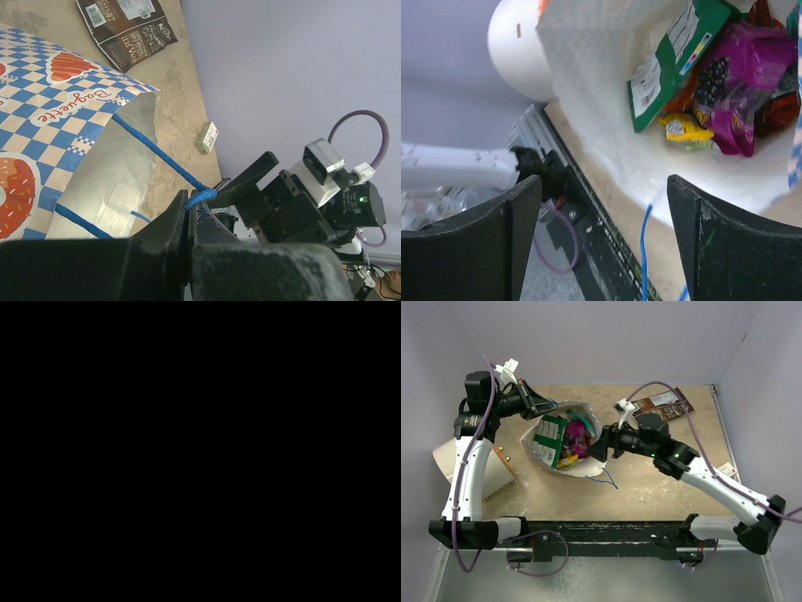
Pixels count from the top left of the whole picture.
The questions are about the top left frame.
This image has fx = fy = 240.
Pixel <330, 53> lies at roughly 70.3 centimeters from the camera.
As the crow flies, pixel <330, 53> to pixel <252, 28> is 25.8 centimeters.
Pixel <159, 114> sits 69.3 centimeters from the camera.
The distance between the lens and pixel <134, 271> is 3.7 centimeters.
